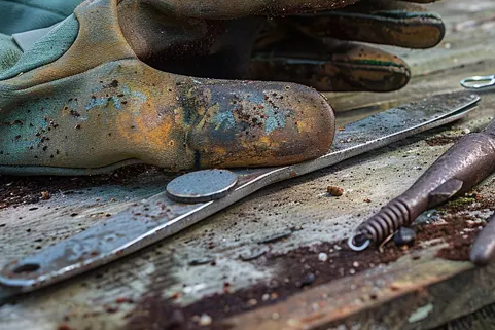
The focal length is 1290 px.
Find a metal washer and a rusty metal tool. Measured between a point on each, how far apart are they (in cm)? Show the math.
Metal washer: at (201, 185), depth: about 53.6 cm
Rusty metal tool: at (216, 195), depth: about 53.2 cm
Difference in the image plane: about 0.8 cm
Depth difference = 53.6 - 53.2 = 0.4 cm
Straight-line distance = sqrt(difference in the image plane^2 + depth difference^2) = sqrt(0.8^2 + 0.4^2) = 0.9 cm
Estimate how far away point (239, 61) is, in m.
0.651
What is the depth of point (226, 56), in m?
0.644
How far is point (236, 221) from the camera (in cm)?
53.6
